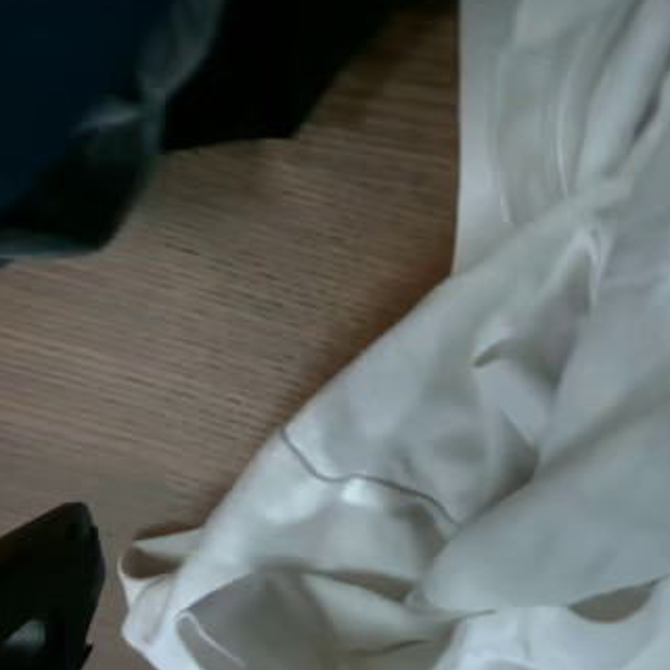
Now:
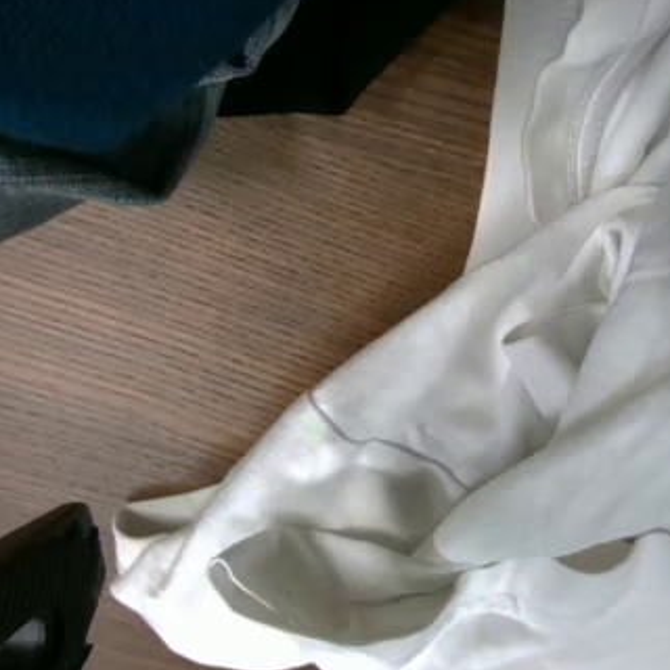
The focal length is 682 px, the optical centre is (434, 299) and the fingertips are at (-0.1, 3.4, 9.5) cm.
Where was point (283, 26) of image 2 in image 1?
[199, 50]
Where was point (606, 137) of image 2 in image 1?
[587, 122]
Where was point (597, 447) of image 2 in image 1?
[581, 484]
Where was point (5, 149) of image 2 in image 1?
out of view
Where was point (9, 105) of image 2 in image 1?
out of view
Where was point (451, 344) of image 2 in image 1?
[423, 369]
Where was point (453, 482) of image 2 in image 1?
[445, 519]
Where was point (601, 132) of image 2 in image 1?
[583, 118]
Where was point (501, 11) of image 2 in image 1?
out of view
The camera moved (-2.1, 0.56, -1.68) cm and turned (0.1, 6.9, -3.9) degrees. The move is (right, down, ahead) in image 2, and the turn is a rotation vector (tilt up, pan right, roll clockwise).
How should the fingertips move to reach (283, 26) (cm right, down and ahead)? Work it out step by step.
Same point in image 1: (199, 50)
Lens distortion: small
With the camera's turn undone = (199, 50) rotated by (-0.1, -6.9, 3.9) degrees = (122, 20)
Parallax in x = 122 - 283 = -161 px
Pixels from centre = 122 - 434 = -312 px
Depth = (focal length · move right - pixels from centre · move ahead) / parallax = (682 · (-2.1) - (-312) · (-1.68)) / (-161) = (-1432.2 - 524.16) / (-161) = -1956.36 / (-161) = 12.2 cm
Right of the camera = (x - centre x) · depth / focal length = (283 - 434) · 12.2 / 682 = -2.7 cm
Down from the camera = (y - centre y) · depth / focal length = (26 - 299) · 12.2 / 682 = -4.9 cm
From the fingertips = (right, down, depth) - fingertips = (-2.7, -4.9, 12.2) - (-0.1, 3.4, 9.5) = (-2.6, -8.3, 2.7) cm
Would the fingertips close on that exact spot? no
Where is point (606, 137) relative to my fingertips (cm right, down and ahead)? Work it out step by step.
Same point in image 1: (587, 122)
Lens distortion: small
With the camera's turn undone = (587, 122) rotated by (-0.1, -6.9, 3.9) degrees = (514, 135)
Parallax in x = 514 - 606 = -92 px
Pixels from centre = 514 - 434 = 80 px
Depth = (focal length · move right - pixels from centre · move ahead) / parallax = (682 · (-2.1) - 80 · (-1.68)) / (-92) = (-1432.2 - (-134.4)) / (-92) = -1297.8 / (-92) = 14.1 cm
Right of the camera = (x - centre x) · depth / focal length = (606 - 434) · 14.1 / 682 = 3.6 cm
Down from the camera = (y - centre y) · depth / focal length = (137 - 299) · 14.1 / 682 = -3.3 cm
From the fingertips = (right, down, depth) - fingertips = (3.6, -3.3, 14.1) - (-0.1, 3.4, 9.5) = (3.7, -6.7, 4.6) cm
Would the fingertips close on that exact spot? no
